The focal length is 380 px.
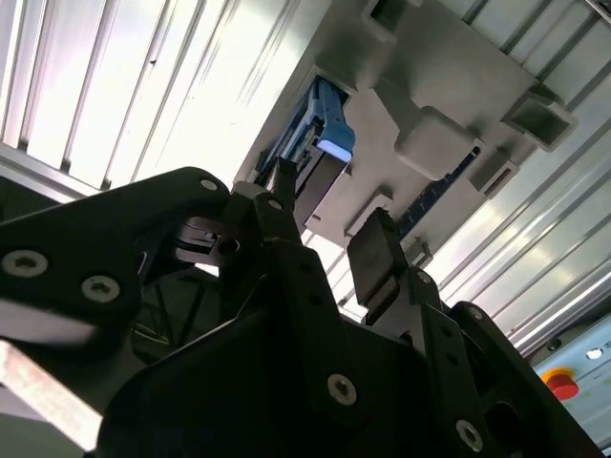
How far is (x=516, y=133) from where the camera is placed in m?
0.322

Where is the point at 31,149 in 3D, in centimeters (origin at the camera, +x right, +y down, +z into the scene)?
(-25.7, -7.4, 35.3)

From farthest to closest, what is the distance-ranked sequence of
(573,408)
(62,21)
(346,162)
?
(573,408) → (62,21) → (346,162)

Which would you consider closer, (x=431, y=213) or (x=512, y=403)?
(x=512, y=403)

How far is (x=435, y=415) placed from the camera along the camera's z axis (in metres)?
0.069

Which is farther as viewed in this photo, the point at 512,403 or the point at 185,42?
the point at 185,42

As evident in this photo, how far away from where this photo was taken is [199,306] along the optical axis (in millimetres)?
1410

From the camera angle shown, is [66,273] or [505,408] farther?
[505,408]

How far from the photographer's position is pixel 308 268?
89 millimetres

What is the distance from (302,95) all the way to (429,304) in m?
0.239

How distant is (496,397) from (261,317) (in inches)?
2.47

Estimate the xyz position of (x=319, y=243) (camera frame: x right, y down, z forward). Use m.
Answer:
(0.016, 0.017, 0.397)

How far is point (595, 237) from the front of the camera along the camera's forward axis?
0.383 metres

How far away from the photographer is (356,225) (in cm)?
36.4

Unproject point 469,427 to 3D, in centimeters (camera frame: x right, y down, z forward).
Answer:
(3.0, 3.7, 6.8)

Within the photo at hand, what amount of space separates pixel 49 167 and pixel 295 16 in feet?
0.883

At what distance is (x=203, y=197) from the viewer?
99mm

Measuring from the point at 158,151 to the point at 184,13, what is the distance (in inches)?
4.74

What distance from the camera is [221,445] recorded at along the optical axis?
0.182 ft

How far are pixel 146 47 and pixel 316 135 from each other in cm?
21.0

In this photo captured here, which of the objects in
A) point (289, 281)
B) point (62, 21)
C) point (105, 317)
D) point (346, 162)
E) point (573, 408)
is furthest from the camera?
point (573, 408)

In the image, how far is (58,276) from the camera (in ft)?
0.202

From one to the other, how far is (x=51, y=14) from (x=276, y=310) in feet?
1.126
